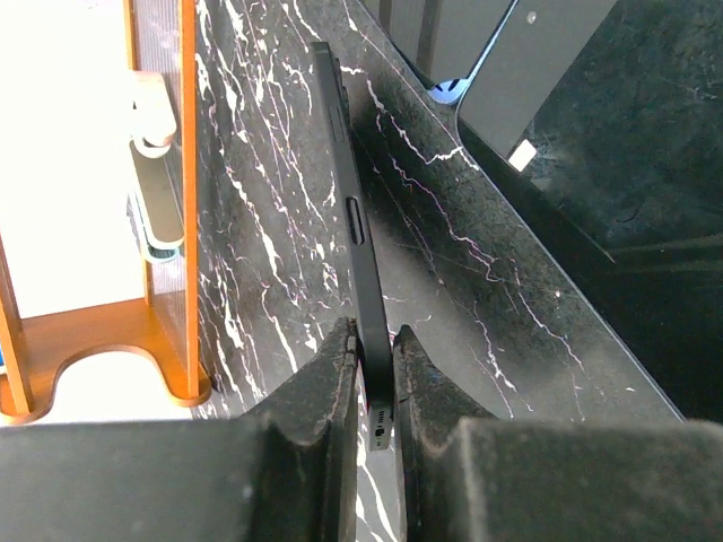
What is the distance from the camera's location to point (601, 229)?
0.125 meters

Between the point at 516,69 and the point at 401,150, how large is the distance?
66mm

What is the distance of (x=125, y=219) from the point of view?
2.596 feet

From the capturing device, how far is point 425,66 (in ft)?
0.569

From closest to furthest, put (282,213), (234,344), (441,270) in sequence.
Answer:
(441,270)
(282,213)
(234,344)

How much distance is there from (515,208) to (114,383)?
0.632 meters

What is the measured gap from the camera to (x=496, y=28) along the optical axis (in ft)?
0.472

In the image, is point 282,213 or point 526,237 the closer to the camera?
point 526,237

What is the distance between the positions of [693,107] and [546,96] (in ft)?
0.124

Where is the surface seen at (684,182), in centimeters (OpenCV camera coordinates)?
(7.4, -2.0, 10.8)

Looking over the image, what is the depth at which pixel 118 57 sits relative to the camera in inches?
22.11

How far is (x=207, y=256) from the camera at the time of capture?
0.447m

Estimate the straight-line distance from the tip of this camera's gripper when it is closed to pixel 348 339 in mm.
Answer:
26

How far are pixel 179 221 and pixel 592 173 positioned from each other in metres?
0.361

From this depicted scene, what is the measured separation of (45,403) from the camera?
45.4cm

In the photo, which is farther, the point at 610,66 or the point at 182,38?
the point at 182,38

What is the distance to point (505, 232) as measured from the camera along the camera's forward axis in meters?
0.160

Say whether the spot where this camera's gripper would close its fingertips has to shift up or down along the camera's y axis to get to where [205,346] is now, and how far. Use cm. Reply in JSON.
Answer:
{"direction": "down", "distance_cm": 5.8}

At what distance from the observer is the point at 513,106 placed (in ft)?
0.464

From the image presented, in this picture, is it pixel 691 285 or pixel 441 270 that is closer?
pixel 691 285

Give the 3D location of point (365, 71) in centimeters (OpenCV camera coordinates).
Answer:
(0.2, -8.5, 20.9)

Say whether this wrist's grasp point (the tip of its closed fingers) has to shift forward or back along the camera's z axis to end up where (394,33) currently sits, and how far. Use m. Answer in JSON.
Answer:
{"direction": "forward", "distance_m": 0.037}

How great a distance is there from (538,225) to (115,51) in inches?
22.78

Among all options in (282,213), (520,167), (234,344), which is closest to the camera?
(520,167)

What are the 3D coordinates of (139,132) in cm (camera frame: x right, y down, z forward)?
(-17.7, -11.0, 39.8)

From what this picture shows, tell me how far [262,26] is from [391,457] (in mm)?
247

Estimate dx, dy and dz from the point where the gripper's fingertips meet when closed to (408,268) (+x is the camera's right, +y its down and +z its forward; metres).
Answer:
(0.015, -0.020, 0.058)
